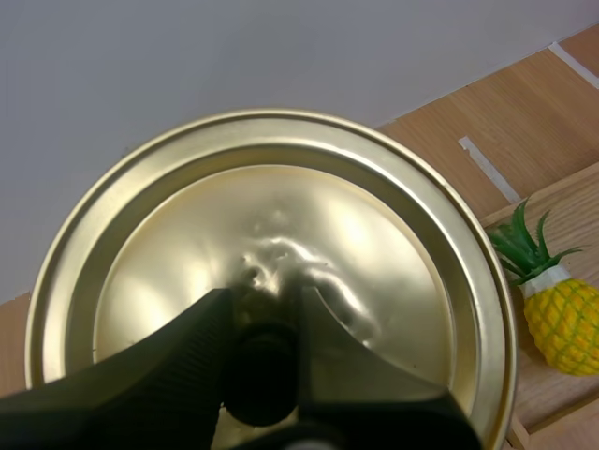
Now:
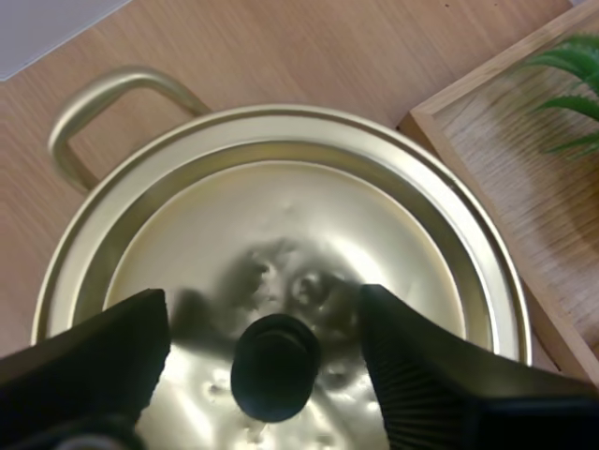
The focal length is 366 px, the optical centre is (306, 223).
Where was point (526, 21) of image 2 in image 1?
[482, 211]
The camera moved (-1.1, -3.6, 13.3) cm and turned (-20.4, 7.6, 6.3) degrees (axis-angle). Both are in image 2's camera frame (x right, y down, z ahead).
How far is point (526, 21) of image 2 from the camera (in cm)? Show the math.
Same point in image 1: (482, 211)
Lens distortion: small
With the camera's turn undone = (482, 211) rotated by (20.4, -7.6, -6.3) degrees = (428, 60)
Shift in x = 428 − 526 = -98 px
Pixels from centre = 428 − 306 = 122 px
Depth = (focal length × move right − pixels from centre × move ahead) ÷ shift = (366 × (-1.1) − 122 × 13.3) ÷ (-98) = (-402.6 − 1622.6) ÷ (-98) = -2025.2 ÷ (-98) = 20.7 cm
